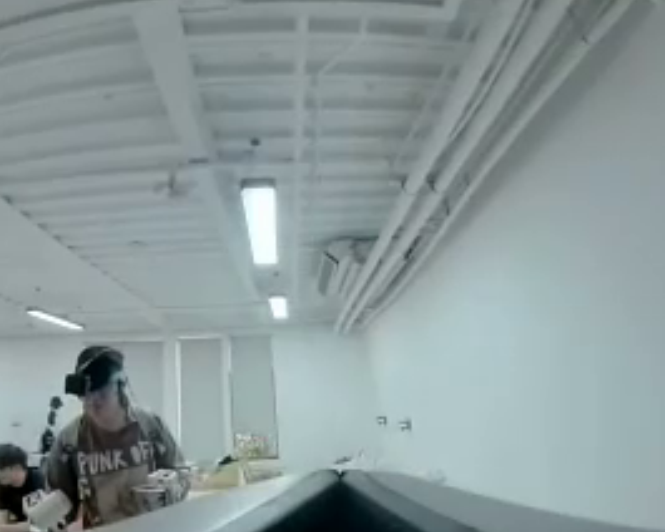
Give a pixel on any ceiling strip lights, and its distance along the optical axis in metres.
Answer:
[257, 217], 2.18m
